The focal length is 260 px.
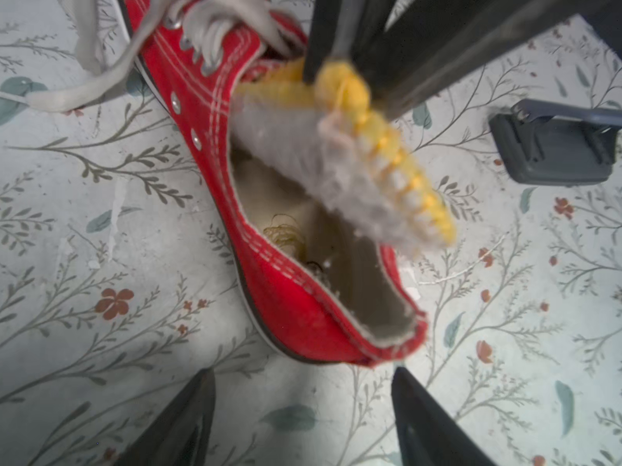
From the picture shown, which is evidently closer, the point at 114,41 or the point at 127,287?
the point at 127,287

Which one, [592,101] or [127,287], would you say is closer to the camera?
[127,287]

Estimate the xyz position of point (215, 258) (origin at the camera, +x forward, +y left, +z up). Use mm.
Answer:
(132, 49, -12)

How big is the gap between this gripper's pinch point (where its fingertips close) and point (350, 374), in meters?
0.048

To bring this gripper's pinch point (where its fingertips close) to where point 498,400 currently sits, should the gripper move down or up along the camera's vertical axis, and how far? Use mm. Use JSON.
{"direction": "down", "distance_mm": 38}

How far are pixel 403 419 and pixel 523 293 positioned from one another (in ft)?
0.480

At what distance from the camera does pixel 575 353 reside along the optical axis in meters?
0.176

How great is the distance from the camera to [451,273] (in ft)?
0.551

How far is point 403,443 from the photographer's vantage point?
86 millimetres

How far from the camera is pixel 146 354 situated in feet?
0.366

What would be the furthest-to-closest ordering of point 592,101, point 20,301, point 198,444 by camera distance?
point 592,101 → point 20,301 → point 198,444

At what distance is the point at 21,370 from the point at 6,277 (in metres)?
0.037

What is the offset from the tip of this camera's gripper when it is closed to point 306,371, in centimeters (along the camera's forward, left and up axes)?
(3.3, -0.2, -1.3)

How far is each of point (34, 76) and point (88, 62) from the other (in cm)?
2.9

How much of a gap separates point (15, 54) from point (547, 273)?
13.78 inches

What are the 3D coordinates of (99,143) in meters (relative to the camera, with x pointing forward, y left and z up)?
(0.133, 0.111, 0.044)

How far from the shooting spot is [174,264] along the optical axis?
0.125 meters

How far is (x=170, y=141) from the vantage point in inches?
5.66

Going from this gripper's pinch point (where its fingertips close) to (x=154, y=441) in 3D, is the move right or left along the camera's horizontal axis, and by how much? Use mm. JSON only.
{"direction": "left", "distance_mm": 34}

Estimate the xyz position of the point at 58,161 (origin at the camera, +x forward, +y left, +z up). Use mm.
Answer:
(125, 126, 33)

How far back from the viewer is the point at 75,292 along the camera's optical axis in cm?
11.1

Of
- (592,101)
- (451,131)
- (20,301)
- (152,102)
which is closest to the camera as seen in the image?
(20,301)

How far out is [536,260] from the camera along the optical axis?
0.191m

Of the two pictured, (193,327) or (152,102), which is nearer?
(193,327)

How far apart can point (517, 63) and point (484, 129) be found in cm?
10.6

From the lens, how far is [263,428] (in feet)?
0.380
